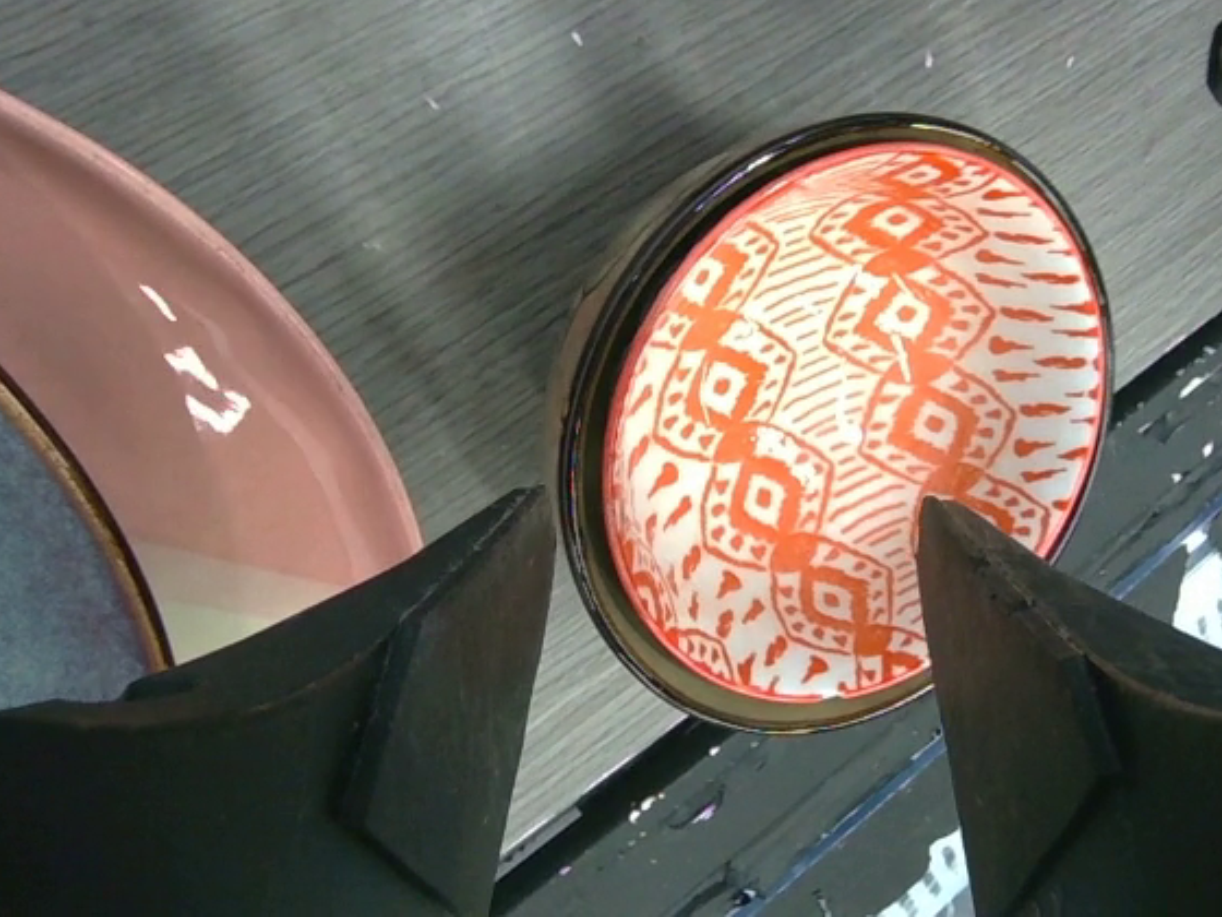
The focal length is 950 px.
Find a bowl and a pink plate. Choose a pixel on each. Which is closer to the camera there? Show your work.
Bowl: at (834, 359), depth ≈ 23.4 cm
Pink plate: at (180, 376), depth ≈ 14.3 cm
Compare the depths: 14.3 < 23.4
Closer to the camera: pink plate
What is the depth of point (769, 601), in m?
0.219
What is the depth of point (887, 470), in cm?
24.0
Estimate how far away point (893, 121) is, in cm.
17.0
